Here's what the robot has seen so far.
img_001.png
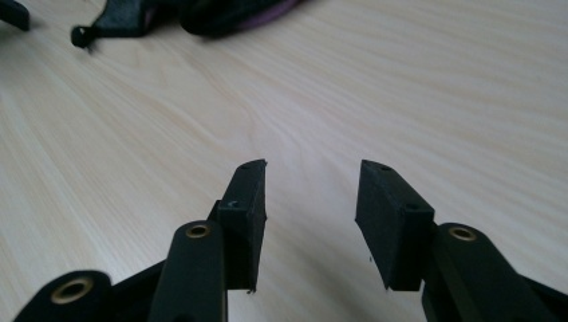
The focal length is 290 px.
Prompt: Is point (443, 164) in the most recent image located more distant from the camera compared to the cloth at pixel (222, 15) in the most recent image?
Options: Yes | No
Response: No

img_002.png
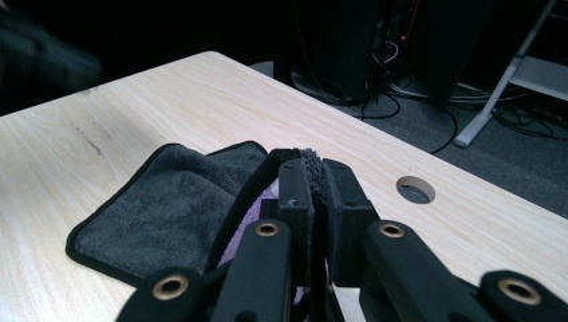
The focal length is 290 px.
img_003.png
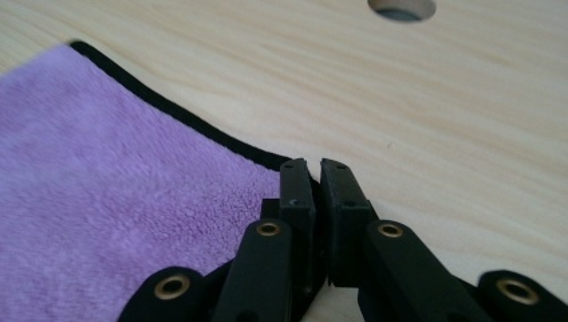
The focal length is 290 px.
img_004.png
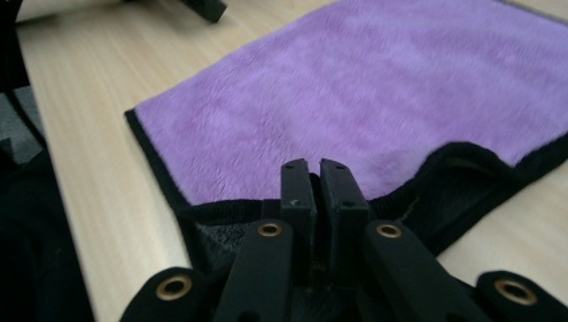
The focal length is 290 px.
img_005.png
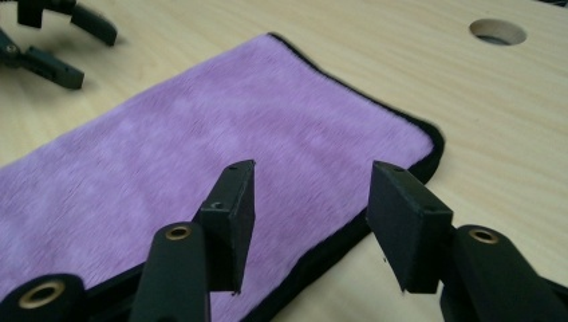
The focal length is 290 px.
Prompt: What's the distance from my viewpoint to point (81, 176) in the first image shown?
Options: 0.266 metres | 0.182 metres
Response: 0.182 metres

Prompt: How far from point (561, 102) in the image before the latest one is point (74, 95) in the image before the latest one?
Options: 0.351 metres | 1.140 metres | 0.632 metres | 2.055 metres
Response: 0.351 metres

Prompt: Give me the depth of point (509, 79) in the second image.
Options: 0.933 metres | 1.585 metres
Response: 1.585 metres

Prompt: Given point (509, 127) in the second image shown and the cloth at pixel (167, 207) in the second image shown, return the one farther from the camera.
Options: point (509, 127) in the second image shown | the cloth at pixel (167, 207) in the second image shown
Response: point (509, 127) in the second image shown

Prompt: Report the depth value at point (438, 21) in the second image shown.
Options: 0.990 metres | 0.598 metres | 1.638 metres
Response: 1.638 metres

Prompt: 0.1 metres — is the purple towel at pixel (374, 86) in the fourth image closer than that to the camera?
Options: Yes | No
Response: No

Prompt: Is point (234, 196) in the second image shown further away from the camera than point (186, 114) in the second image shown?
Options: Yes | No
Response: No

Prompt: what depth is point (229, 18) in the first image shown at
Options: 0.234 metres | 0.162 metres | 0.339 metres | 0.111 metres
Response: 0.234 metres

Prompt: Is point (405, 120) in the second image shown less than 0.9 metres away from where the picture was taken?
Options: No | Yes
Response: No

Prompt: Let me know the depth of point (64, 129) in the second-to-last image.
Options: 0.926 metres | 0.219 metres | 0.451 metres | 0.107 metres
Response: 0.219 metres

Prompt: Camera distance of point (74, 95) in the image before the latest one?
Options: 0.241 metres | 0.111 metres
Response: 0.241 metres

